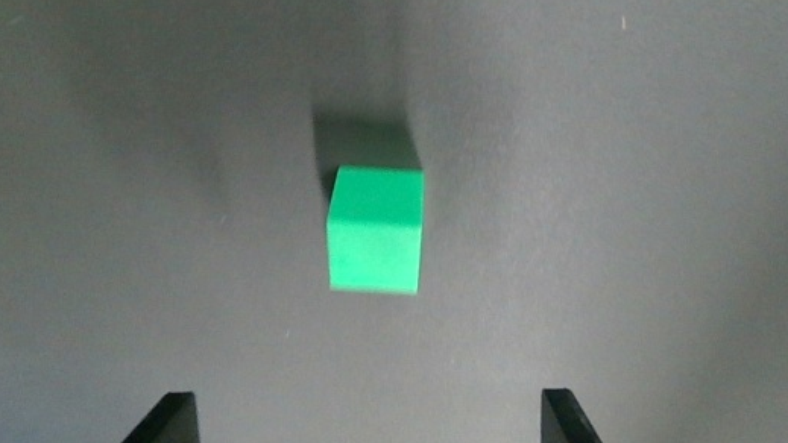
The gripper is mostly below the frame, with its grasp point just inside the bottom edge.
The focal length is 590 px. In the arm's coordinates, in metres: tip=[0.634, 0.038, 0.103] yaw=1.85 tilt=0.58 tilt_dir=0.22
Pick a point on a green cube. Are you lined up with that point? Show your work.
Green cube: at (375, 222)
Going straight down, the gripper lands at: (386, 248)
Gap right in the image ≈ -0.004 m
Gap up in the image ≈ 0.012 m
Image right, in the arm's axes = (cos(yaw), sin(yaw)) = (cos(1.85), sin(1.85)) = (-0.276, 0.961)
Image up, in the arm's axes = (-sin(yaw), cos(yaw)) = (-0.961, -0.276)
Move = gap right * image right + gap up * image up = -0.004 * (-0.276, 0.961) + 0.012 * (-0.961, -0.276) = (-0.010, -0.007) m
New position = tip + move = (0.634, 0.038) + (-0.010, -0.007) = (0.624, 0.031) m
Distance to move = sqrt((-0.010)^2 + (-0.007)^2) = 0.012 m
Lined up (within 0.02 m)? 0.012 < 0.02, so yes
